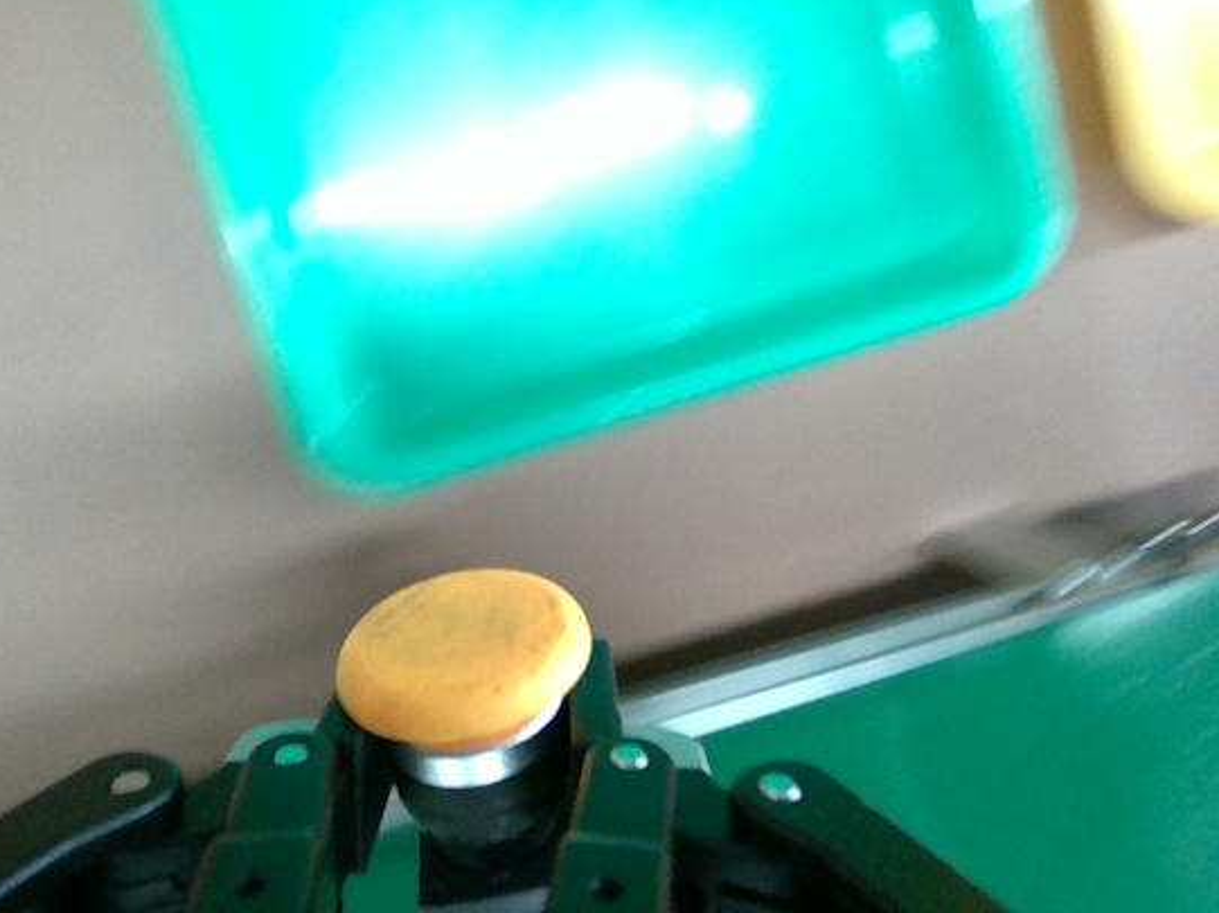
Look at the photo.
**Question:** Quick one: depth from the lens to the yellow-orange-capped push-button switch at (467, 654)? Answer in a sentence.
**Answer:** From the lens, the yellow-orange-capped push-button switch at (467, 654) is about 130 mm away.

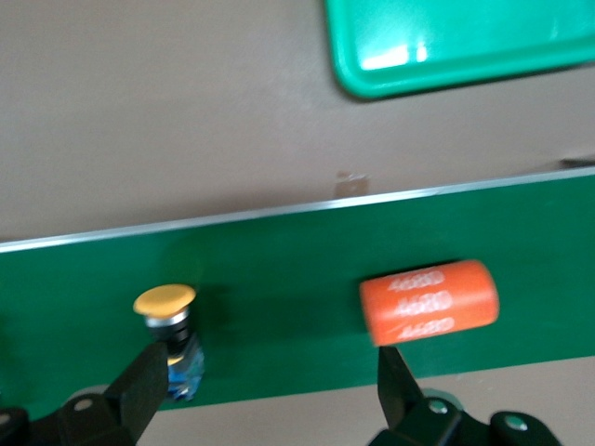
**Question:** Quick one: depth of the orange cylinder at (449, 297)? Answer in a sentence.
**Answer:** From the lens, the orange cylinder at (449, 297) is about 232 mm away.

